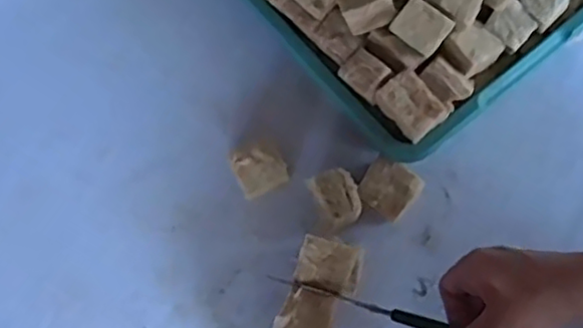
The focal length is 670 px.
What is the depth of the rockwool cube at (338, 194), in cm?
52.3
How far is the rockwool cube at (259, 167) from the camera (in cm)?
53.9
